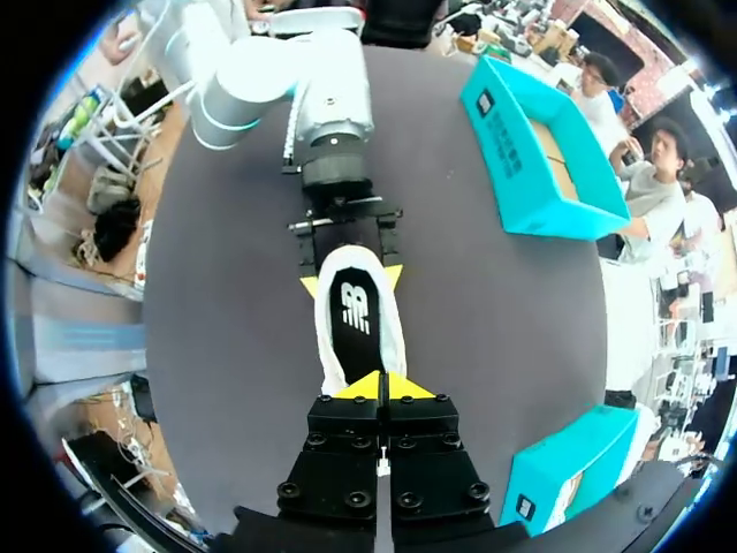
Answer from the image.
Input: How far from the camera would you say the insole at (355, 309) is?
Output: 11.1 in
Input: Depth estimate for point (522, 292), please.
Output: 14.6 in
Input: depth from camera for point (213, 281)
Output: 11.6 in
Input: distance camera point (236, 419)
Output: 10.5 in
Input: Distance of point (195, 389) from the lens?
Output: 10.2 in
